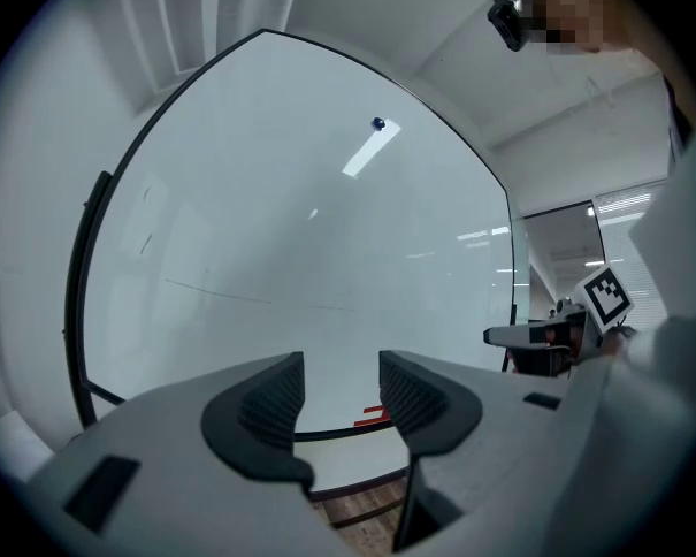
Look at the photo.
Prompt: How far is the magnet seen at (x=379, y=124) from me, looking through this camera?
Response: 312 millimeters

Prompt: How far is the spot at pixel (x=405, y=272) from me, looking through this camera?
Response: 320 millimeters

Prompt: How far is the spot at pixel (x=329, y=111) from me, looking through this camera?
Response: 262 millimeters

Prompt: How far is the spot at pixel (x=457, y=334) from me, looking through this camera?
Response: 393 millimeters

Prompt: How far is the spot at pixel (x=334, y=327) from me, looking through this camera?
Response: 257 millimeters

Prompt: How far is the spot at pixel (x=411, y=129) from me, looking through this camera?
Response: 359 millimeters

